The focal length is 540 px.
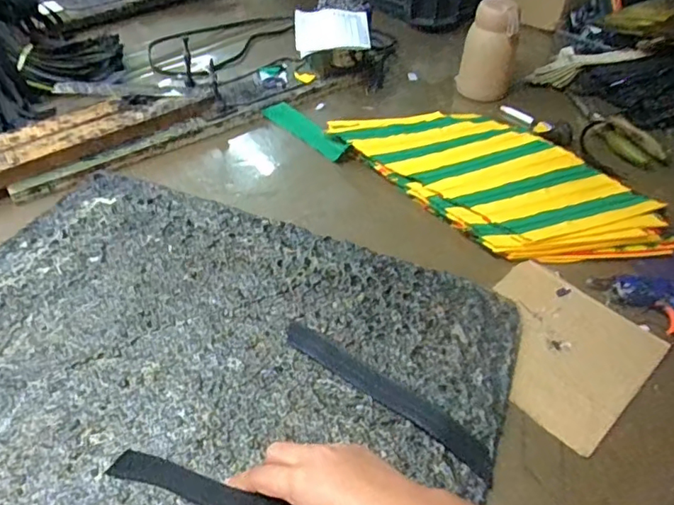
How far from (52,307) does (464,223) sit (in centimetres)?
44.2

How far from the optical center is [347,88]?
0.84 meters

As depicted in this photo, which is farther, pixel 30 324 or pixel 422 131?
pixel 422 131

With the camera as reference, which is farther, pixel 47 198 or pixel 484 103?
pixel 484 103

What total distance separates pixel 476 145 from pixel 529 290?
225mm

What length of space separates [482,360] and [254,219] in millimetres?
289

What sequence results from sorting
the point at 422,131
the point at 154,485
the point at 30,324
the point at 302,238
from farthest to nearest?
the point at 422,131
the point at 302,238
the point at 30,324
the point at 154,485

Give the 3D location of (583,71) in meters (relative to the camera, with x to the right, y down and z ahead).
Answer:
(0.416, -0.307, 0.911)

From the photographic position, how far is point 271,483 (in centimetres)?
35.8

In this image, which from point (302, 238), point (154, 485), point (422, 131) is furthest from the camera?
point (422, 131)

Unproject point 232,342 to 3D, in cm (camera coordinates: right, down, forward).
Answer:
(-9.8, 8.3, 49.8)

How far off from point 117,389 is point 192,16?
925 mm

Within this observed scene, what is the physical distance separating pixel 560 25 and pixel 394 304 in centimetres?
75.3

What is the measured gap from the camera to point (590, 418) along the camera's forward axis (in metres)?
0.46

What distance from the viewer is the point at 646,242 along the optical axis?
0.60 meters

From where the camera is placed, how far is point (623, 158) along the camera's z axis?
0.74m

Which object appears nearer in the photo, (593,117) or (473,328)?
(473,328)

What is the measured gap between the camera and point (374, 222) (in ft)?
2.11

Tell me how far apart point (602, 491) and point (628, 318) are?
186 millimetres

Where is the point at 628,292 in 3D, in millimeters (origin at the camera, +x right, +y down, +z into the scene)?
(289, 40, 543)

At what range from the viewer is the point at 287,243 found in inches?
23.11

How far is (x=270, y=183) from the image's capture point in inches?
26.98

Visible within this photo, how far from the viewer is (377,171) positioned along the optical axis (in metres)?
0.69
